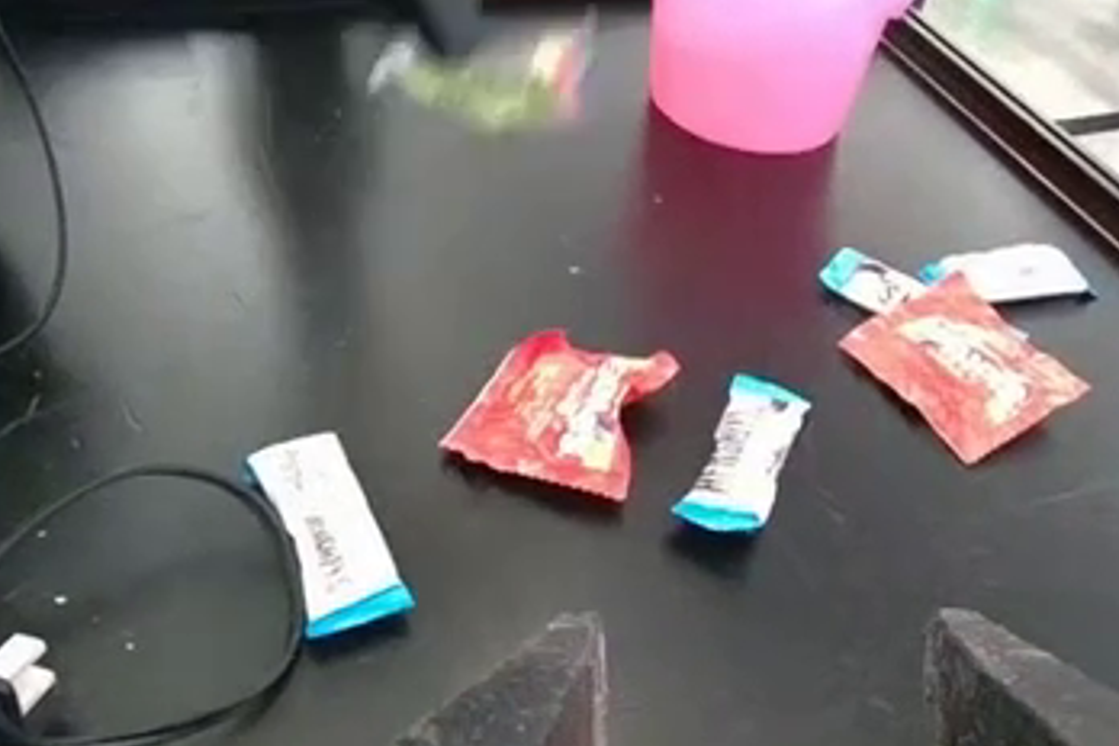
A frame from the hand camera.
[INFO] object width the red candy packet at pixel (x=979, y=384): 79 mm
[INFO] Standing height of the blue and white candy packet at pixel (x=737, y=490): 17 mm
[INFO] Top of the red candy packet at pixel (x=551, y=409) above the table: 17 mm
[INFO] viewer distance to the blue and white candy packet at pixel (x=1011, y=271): 523 mm
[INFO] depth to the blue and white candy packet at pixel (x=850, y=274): 501 mm
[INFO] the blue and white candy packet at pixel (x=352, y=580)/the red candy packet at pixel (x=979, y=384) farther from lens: The red candy packet
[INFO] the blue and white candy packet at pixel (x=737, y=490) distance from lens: 384 mm
